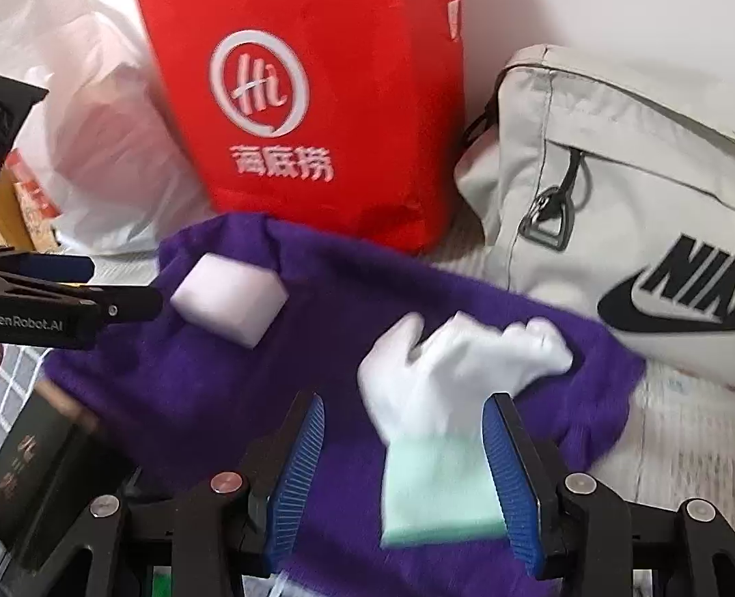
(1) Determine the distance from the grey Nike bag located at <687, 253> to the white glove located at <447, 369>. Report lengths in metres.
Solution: 0.156 metres
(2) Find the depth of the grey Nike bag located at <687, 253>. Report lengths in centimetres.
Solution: 18.9 centimetres
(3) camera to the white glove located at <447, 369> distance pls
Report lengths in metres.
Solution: 0.209 metres
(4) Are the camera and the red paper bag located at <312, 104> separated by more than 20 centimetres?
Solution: yes
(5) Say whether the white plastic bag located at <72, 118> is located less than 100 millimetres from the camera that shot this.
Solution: no
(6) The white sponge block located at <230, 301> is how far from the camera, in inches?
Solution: 11.4 inches
